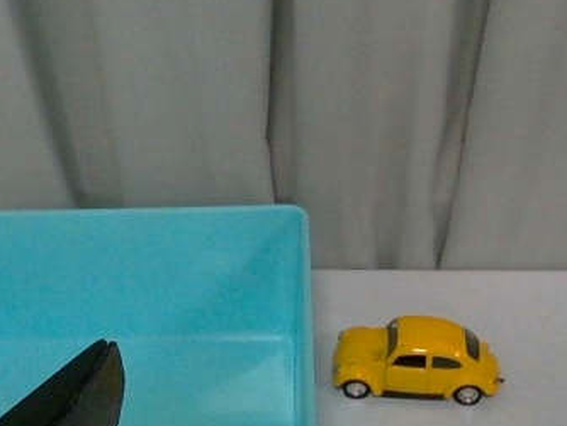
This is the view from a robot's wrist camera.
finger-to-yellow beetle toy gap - 324 mm.
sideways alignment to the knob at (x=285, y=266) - Can't see any knob.
